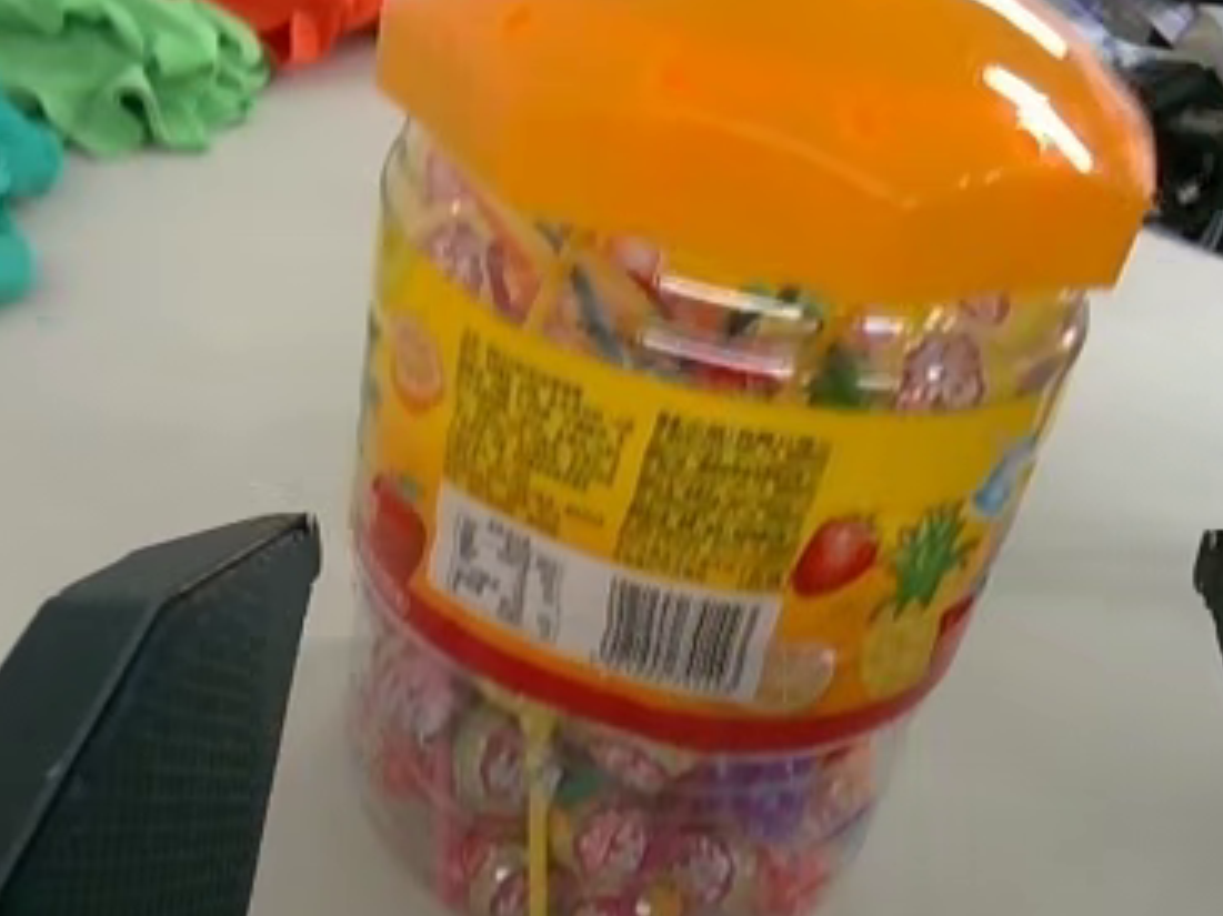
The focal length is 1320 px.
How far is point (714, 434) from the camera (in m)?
0.189
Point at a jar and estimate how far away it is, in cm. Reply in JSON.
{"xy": [761, 191], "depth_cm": 17.3}
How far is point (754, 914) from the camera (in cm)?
26.7
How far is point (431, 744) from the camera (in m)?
0.249
